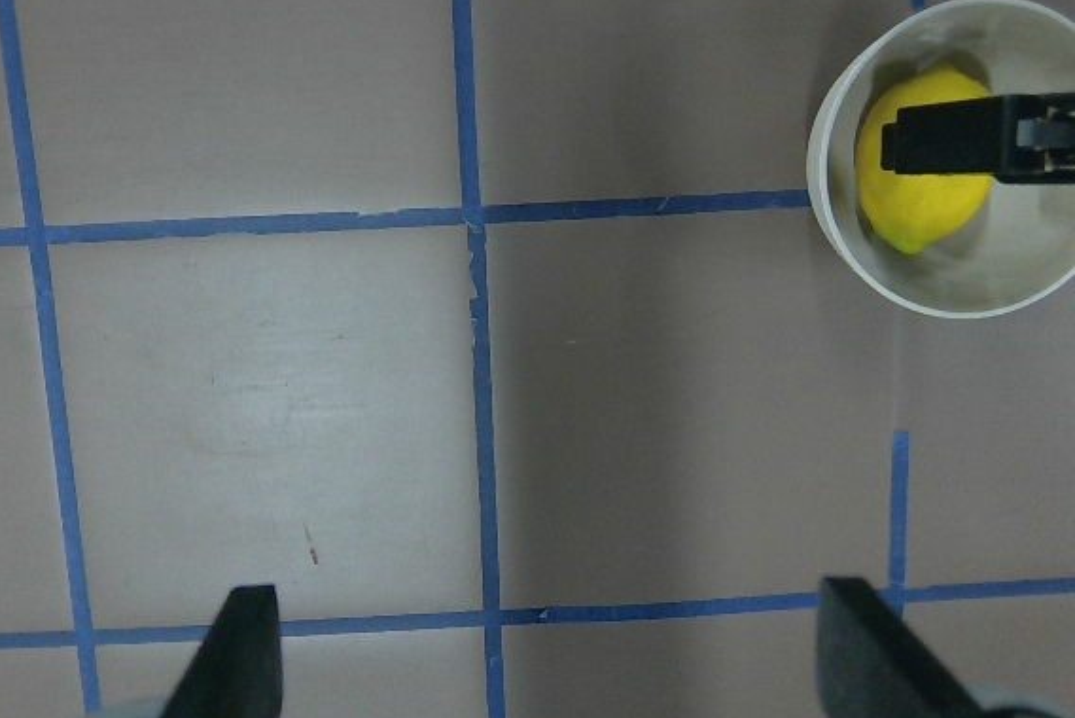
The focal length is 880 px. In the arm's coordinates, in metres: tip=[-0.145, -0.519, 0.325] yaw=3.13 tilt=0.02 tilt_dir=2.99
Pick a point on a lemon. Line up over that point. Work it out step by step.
Lemon: at (913, 213)
Spot straight below the gripper: (487, 318)
Error right in the image: about 0.207 m
Error up in the image: about 0.055 m
Image right, in the arm's axes = (cos(yaw), sin(yaw)) = (cos(3.13), sin(3.13)) = (-1.000, 0.012)
Image up, in the arm's axes = (-sin(yaw), cos(yaw)) = (-0.012, -1.000)
Move = error right * image right + error up * image up = 0.207 * (-1.000, 0.012) + 0.055 * (-0.012, -1.000) = (-0.208, -0.053) m
Target = tip + move = (-0.145, -0.519) + (-0.208, -0.053) = (-0.353, -0.572) m
Length of the move = sqrt((-0.208)^2 + (-0.053)^2) = 0.215 m
Lined up before the move (within 0.02 m)? 0.215 >= 0.02, so no
